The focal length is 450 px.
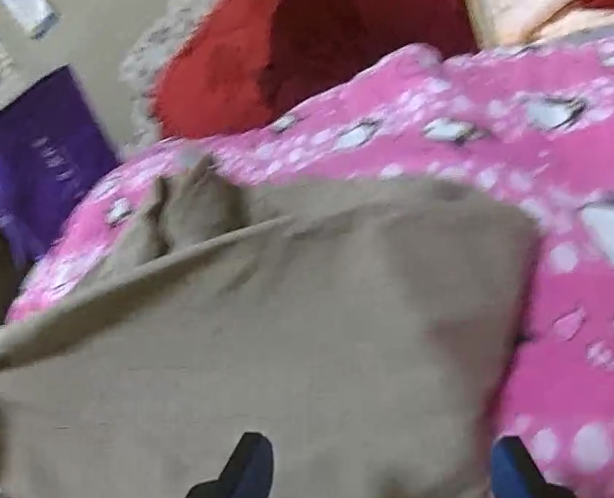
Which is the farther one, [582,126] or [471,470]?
[582,126]

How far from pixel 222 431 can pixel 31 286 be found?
501mm

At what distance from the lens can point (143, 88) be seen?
1.072 m

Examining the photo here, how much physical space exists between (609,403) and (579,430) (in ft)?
0.064

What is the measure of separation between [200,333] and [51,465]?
134mm

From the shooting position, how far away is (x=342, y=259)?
220 mm

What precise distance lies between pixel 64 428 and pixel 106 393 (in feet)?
0.136

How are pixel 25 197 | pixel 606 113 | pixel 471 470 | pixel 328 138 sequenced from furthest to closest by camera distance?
pixel 25 197 > pixel 328 138 > pixel 606 113 > pixel 471 470

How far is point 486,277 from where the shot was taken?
0.192 meters

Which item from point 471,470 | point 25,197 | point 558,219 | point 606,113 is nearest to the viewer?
point 471,470

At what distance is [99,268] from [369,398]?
0.304 m

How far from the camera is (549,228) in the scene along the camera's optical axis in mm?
202

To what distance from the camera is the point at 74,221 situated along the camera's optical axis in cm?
57.2

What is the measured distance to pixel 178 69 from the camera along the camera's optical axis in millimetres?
873

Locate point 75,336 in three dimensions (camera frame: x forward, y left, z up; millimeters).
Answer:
(254, 149, -48)

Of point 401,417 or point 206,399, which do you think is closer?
point 401,417

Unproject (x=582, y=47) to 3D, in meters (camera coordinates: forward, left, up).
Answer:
(0.354, -0.259, 0.216)

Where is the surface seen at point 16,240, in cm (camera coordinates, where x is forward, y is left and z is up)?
(70.1, 53.7, 3.9)

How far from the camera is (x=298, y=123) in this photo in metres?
0.470

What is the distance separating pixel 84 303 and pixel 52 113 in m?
0.620

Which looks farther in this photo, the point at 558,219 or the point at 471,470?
the point at 558,219

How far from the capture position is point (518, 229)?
0.198m

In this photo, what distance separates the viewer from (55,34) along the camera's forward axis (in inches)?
53.90
